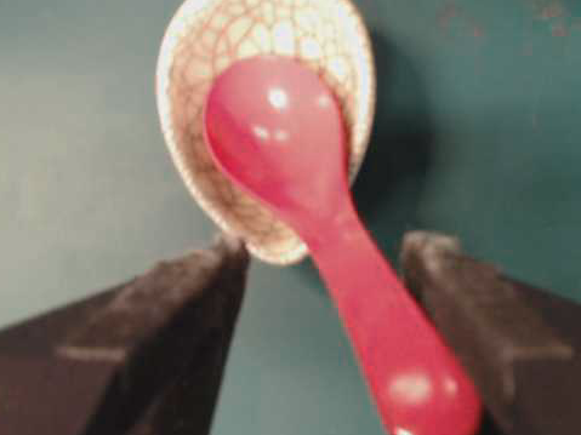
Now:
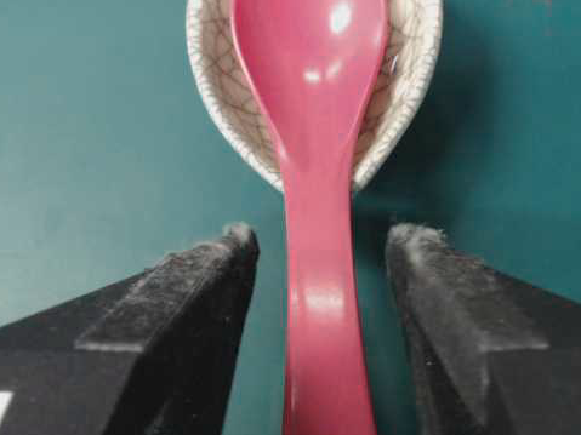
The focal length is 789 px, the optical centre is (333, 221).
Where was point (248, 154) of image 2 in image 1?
[220, 227]
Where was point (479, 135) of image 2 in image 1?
[418, 171]
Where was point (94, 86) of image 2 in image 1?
[86, 143]
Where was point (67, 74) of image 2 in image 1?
[62, 132]
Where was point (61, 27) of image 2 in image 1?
[50, 85]
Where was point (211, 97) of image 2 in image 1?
[185, 176]
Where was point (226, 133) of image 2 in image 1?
[200, 209]
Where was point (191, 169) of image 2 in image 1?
[178, 217]
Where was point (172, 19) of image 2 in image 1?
[146, 71]
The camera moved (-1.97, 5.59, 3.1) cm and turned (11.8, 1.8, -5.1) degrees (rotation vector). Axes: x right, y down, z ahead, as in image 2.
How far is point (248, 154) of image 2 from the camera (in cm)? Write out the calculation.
Match in image 1: (220, 227)
Lens distortion: small
Without the rotation = (220, 227) rotated by (-11.8, -1.8, 5.1) degrees = (184, 381)
Disparity in y = 381 - 154 = 227 px
Pixels from centre = 381 - 221 = 160 px
Depth = (focal length * move down - pixels from centre * move ahead) / disparity = (789 * 5.59 - 160 * 3.1) / 227 = (4410.51 - 496) / 227 = 3914.51 / 227 = 17.2 cm
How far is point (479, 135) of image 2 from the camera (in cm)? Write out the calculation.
Match in image 1: (418, 171)
Lens distortion: small
Without the rotation = (418, 171) rotated by (-11.8, -1.8, 5.1) degrees = (390, 341)
Disparity in y = 341 - 135 = 206 px
Pixels from centre = 341 - 221 = 120 px
Depth = (focal length * move down - pixels from centre * move ahead) / disparity = (789 * 5.59 - 120 * 3.1) / 206 = (4410.51 - 372) / 206 = 4038.51 / 206 = 19.6 cm
